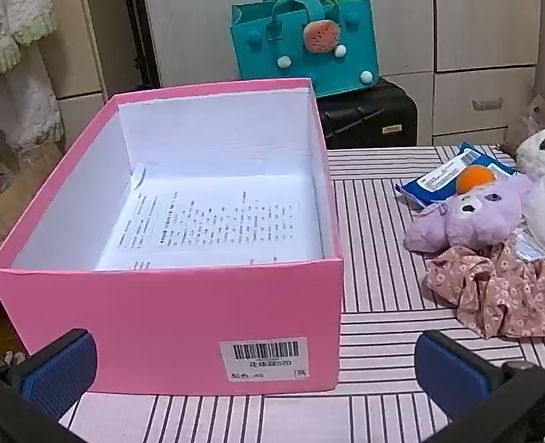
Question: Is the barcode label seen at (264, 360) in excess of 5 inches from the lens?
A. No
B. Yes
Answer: B.

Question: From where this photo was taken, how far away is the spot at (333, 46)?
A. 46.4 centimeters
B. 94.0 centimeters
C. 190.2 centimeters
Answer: B.

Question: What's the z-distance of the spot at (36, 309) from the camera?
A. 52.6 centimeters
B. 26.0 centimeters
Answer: B.

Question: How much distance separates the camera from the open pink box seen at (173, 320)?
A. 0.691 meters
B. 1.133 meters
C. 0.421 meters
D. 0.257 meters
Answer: D.

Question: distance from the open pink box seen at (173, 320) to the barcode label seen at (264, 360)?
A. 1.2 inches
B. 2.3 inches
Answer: B.

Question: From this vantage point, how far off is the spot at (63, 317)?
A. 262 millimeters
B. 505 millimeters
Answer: A.

